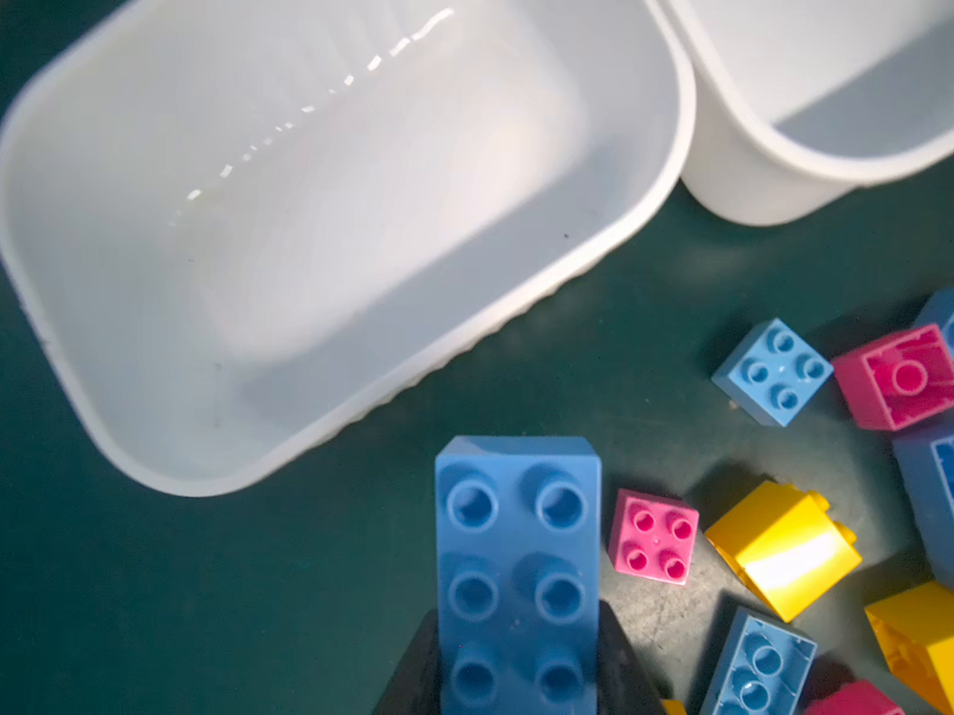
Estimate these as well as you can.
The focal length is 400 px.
For an arm entering from the right edge of the camera's view, which of the pink lego located at (x=898, y=378) or the small pink brick located at (x=656, y=525) is first in line? Answer: the pink lego
From the camera's view, which of right or left makes the statement 'the yellow brick located at (x=787, y=549) lies to the ___ of the long blue brick located at (x=517, y=487)' untrue? Answer: left
If the picture were gradually cropped from its left side, which of the pink lego located at (x=898, y=378) or the small pink brick located at (x=656, y=525) would survive longer? Answer: the pink lego
If a point cloud filter discards everything nearer than a cutoff distance, which of the pink lego located at (x=898, y=378) or the long blue brick located at (x=517, y=487) could survive while the other is cut? Answer: the pink lego
A pointer held at the long blue brick located at (x=517, y=487) should indicate the yellow brick located at (x=787, y=549). Which way in the image does it aim horizontally, right or left? Answer: right
